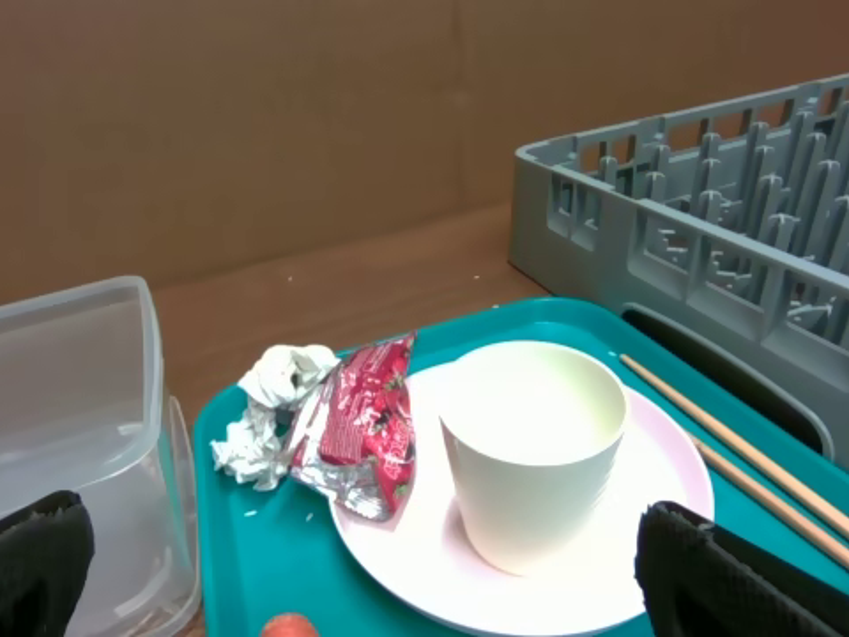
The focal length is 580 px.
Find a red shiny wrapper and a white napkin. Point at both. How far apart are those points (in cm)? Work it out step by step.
Red shiny wrapper: pixel (351, 432), depth ≈ 30.1 cm
White napkin: pixel (290, 370), depth ≈ 33.8 cm
Offset in the image plane ≈ 4.6 cm
Depth offset = 33.8 - 30.1 = 3.7 cm
Straight-line distance = √(offset in the image plane² + depth offset²) = √(4.6² + 3.7²) = 5.9 cm
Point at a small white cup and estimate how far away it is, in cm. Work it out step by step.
Pixel: (535, 409)
Edge pixels: (483, 558), (554, 345)
Span in the image = √((554 - 483)² + (558 - 345)²) = 225 px
Actual span ≈ 10.1 cm
Distance from the camera = focal length × actual span / span in the image = 580 × 10.1 / 225 = 26.0 cm
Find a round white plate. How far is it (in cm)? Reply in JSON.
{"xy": [413, 549], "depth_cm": 27.4}
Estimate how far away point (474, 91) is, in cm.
61.5
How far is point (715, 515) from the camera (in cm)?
27.6
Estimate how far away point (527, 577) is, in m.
0.26
